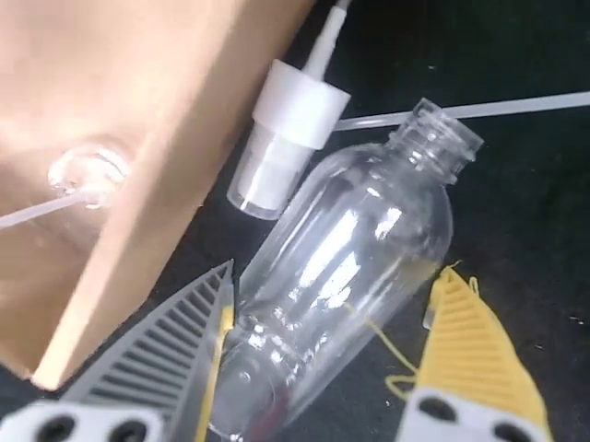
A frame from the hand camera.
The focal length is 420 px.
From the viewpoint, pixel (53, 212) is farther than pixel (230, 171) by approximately 1.1 inches.
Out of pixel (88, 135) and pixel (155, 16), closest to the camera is pixel (155, 16).
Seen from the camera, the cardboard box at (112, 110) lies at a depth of 6.5 inches.
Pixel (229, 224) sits 6.5 inches from the camera.
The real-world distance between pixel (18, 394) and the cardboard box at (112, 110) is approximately 7.0 inches.
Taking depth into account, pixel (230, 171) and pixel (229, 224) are 0.8 inches apart.
